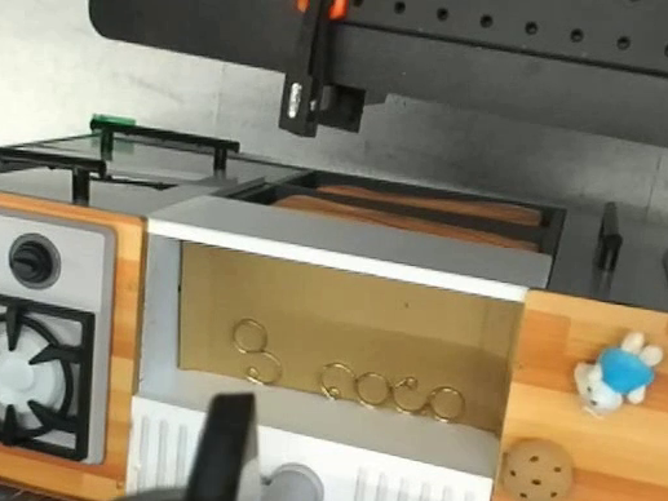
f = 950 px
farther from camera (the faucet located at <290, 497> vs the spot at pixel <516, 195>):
The spot at pixel <516, 195>.
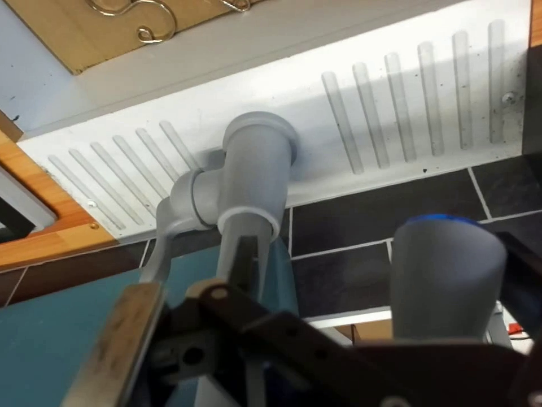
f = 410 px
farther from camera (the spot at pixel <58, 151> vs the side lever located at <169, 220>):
The spot at pixel <58, 151>.
